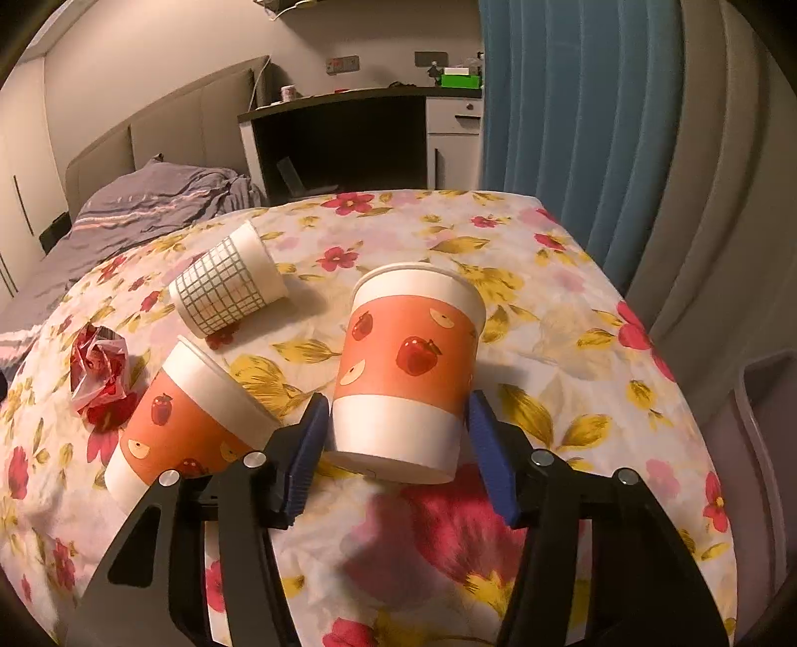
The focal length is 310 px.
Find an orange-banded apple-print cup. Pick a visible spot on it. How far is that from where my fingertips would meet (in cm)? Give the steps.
Where the fingertips would meet: at (400, 412), depth ≈ 12.9 cm
Orange-banded apple-print cup: at (406, 368), depth ≈ 10.6 cm
Ahead = object depth - fingertip depth = 10.6 - 12.9 = -2.3 cm
Right of the fingertips ≈ 0.2 cm
Down from the fingertips ≈ -2.2 cm
Distance = √(ahead² + right² + down²) = √((-2.3)² + 0.2² + (-2.2)²) = 3.2 cm
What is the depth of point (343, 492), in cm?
12.8
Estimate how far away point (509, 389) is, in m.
0.17
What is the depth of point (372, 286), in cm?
13.0
